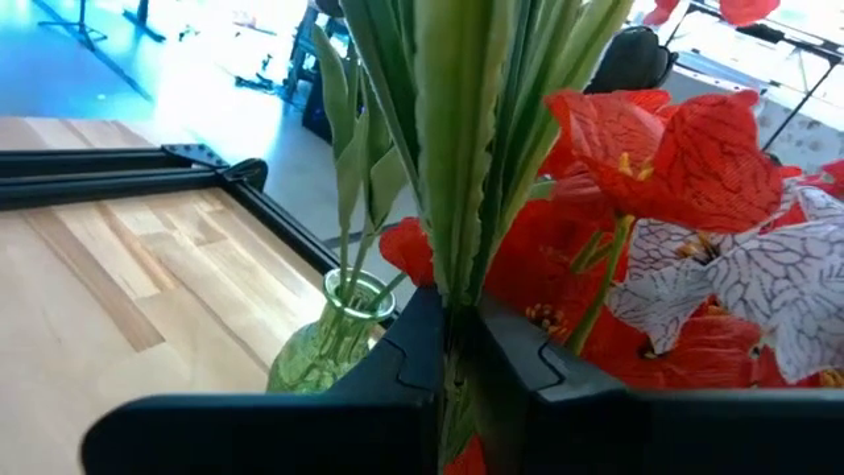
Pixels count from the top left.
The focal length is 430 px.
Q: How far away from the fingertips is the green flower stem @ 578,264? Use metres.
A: About 0.031 m
